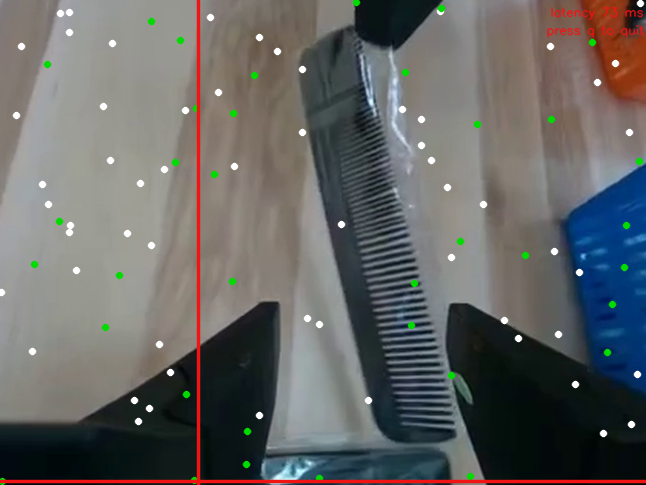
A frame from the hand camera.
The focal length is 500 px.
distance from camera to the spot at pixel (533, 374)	73 mm
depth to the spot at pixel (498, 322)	94 mm
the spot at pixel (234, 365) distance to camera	74 mm
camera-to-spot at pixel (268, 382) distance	92 mm
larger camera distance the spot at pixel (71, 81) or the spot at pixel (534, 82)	The spot at pixel (534, 82)
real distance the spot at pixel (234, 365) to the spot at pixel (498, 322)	50 mm
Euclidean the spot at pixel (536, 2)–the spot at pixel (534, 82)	58 mm
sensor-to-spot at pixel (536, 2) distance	286 mm
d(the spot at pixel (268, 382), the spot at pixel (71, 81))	117 mm
